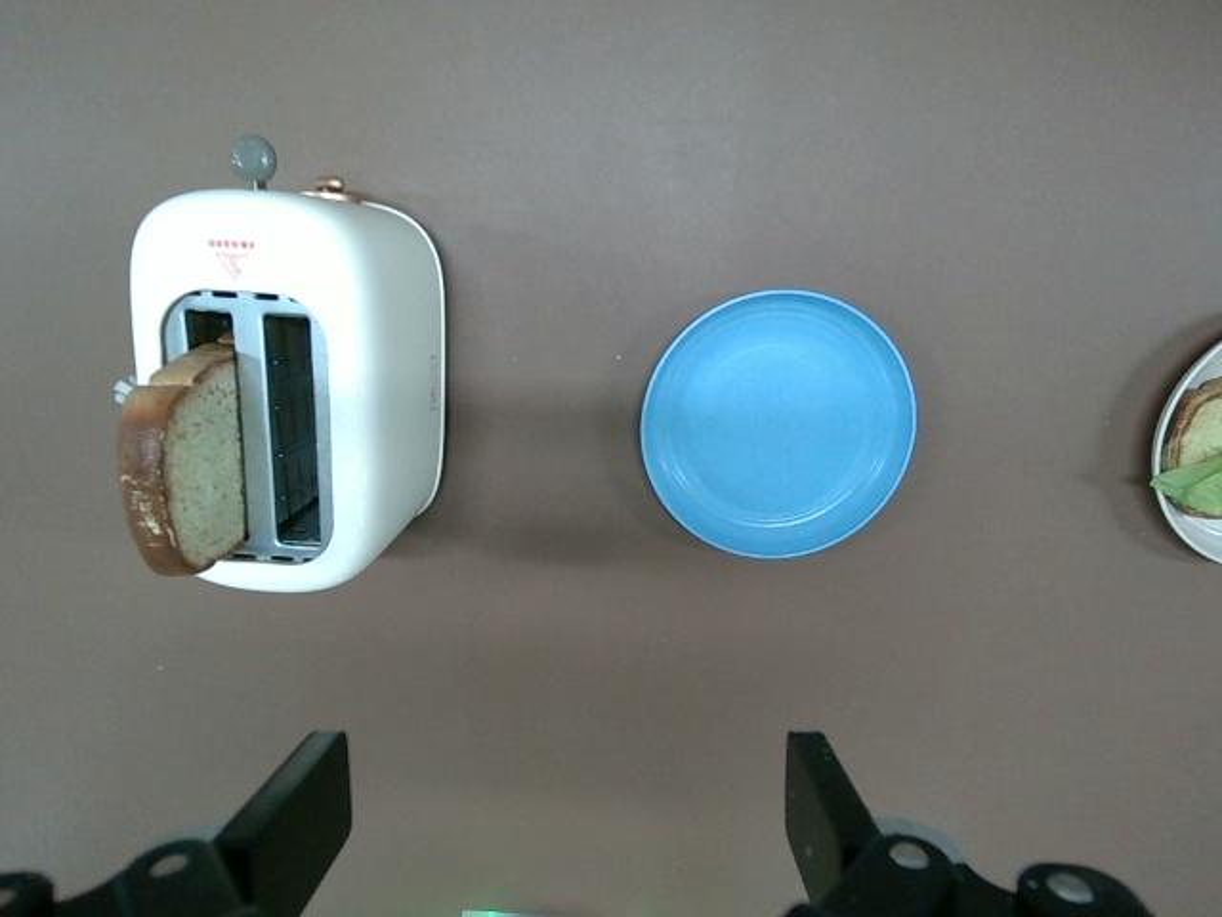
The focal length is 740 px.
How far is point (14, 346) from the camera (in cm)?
55.4
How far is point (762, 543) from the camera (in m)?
0.564
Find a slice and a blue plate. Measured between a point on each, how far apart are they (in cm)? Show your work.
Slice: pixel (180, 434), depth ≈ 34.6 cm
Blue plate: pixel (778, 419), depth ≈ 55.1 cm
Difference across the image ≈ 32.6 cm
Depth difference = 55.1 − 34.6 = 20.5 cm
Straight-line distance = √(difference across the image² + depth difference²) = √(32.6² + 20.5²) = 38.5 cm
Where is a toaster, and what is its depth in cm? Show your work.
Position in the image: (319, 277)
Edge pixels: (287, 193), (287, 591)
Span in pixels = 591 − 193 = 398 px
Actual span ≈ 21.7 cm
Depth = focal length × actual span ÷ span in pixels = 740 × 21.7 ÷ 398 = 40.3 cm
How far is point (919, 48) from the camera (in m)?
0.488
